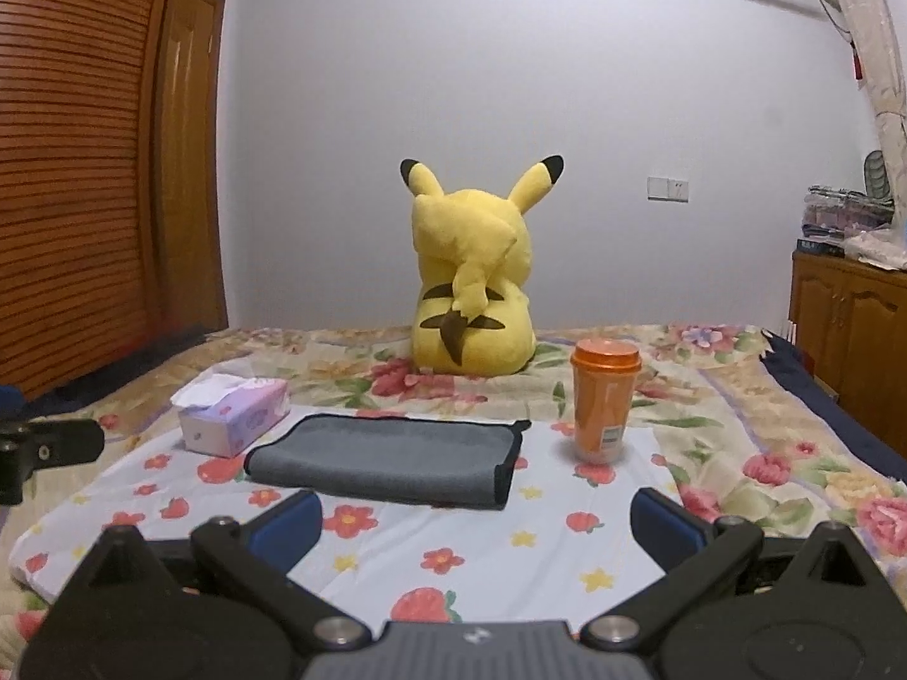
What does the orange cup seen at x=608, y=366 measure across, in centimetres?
6.5 centimetres, roughly.
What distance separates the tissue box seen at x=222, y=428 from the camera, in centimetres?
It's about 51.8 centimetres away.
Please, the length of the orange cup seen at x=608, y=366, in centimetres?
14.2 centimetres or so.
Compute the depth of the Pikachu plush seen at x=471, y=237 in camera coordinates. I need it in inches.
About 30.8 inches from the camera.
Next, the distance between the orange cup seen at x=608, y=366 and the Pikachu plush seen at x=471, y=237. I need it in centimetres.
Roughly 40.5 centimetres in a straight line.
